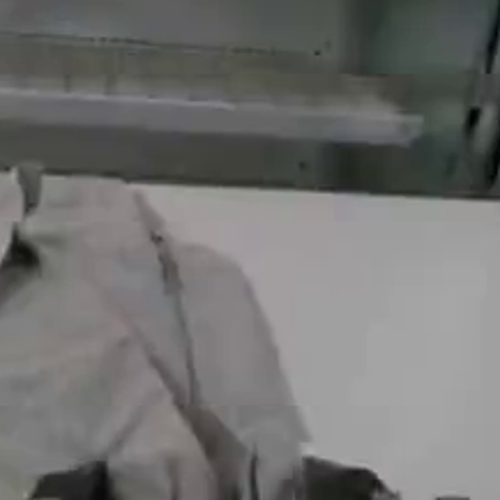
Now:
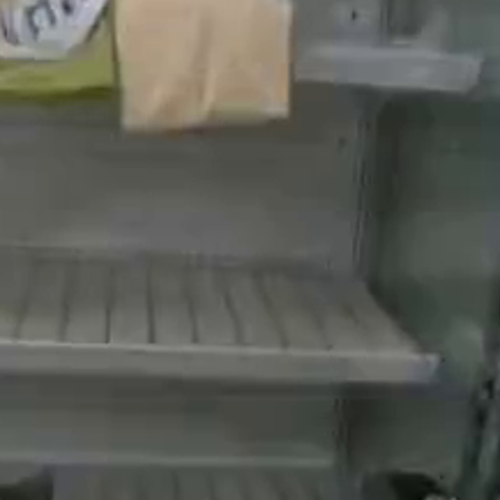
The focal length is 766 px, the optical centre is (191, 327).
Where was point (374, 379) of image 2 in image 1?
[360, 139]
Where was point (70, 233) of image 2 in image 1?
[62, 19]
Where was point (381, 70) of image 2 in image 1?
out of view
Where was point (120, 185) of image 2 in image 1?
out of view
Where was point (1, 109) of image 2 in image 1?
out of view
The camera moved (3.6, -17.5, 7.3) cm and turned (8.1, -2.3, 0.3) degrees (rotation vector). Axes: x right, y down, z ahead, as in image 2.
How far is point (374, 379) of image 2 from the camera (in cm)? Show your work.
Match in image 1: (360, 139)
Lens distortion: small
With the camera's turn undone = (360, 139) rotated by (-8.1, 2.3, -0.3) degrees = (387, 249)
Parallax in y = 249 − 379 = -130 px
Pixels from centre = 249 − 327 = -78 px
Depth = (focal length × move down − pixels from centre × move ahead) / parallax = (766 × (-17.5) − (-78) × 7.3) / (-130) = (-13405 − (-569.4)) / (-130) = -12835.6 / (-130) = 98.7 cm
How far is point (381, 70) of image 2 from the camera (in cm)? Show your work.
Match in image 1: out of view, so can't triangulate
Depth ≈ 87.3 cm
